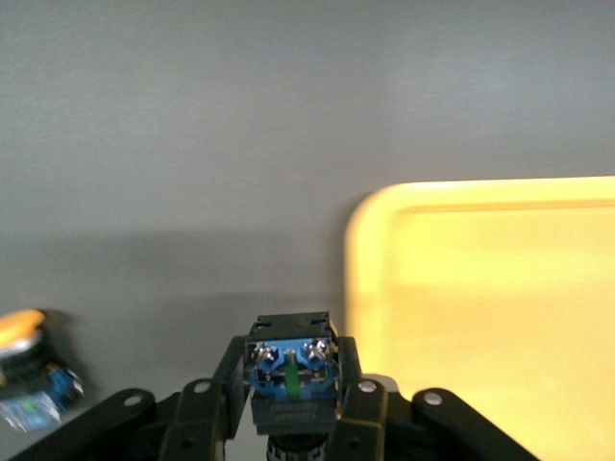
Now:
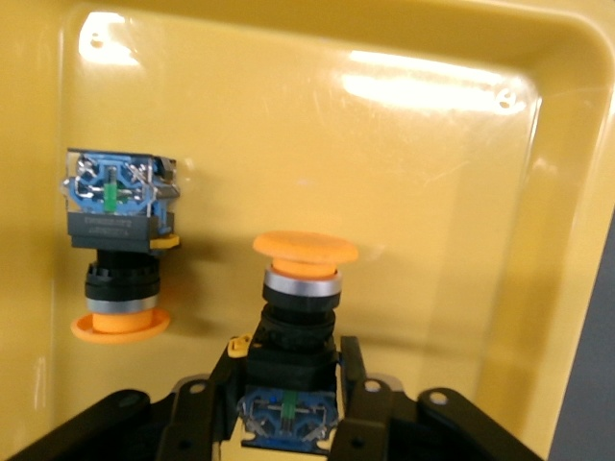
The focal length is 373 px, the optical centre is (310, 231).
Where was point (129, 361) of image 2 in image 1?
hidden
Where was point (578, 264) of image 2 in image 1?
out of view
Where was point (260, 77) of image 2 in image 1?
[510, 239]
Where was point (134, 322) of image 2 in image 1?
hidden
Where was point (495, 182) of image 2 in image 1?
out of view
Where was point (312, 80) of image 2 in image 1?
[543, 235]
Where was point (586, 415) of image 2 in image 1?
out of view
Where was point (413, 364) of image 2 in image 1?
out of view
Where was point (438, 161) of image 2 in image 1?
out of view
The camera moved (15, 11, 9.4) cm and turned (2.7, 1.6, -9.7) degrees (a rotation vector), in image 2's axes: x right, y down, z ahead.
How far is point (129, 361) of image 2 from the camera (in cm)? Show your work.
Match in image 1: hidden, so can't triangulate
Estimated depth: about 18.8 cm
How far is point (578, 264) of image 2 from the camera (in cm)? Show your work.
Match in image 1: out of view, so can't triangulate
Estimated depth: about 15.3 cm
